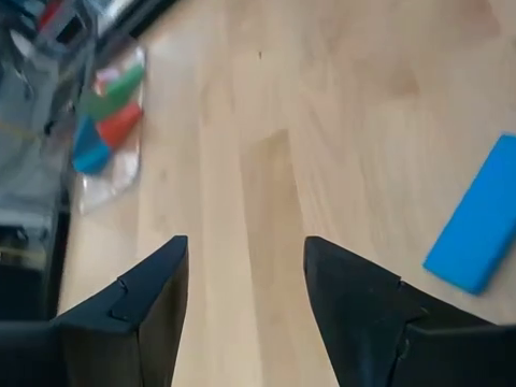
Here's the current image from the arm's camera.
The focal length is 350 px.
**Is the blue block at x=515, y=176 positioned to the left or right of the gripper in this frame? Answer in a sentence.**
I'm going with right.

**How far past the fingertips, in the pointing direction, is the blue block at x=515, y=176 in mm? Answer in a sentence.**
That'd be 57 mm.

